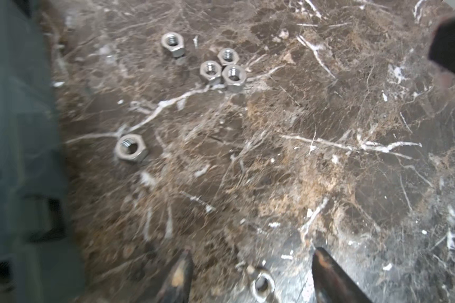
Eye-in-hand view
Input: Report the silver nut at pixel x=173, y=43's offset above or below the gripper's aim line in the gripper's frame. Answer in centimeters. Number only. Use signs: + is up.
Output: 10.4
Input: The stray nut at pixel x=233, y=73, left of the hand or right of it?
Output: left
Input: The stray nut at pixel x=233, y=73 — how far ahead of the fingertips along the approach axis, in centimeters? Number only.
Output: 14.8
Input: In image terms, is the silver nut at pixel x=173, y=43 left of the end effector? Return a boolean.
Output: true
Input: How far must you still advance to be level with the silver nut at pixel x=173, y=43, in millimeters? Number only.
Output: 164
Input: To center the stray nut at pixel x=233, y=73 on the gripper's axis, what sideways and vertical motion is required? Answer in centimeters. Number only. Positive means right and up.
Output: -2.0, 7.7
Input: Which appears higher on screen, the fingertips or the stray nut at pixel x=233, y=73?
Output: the stray nut at pixel x=233, y=73
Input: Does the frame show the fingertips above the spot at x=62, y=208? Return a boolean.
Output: false
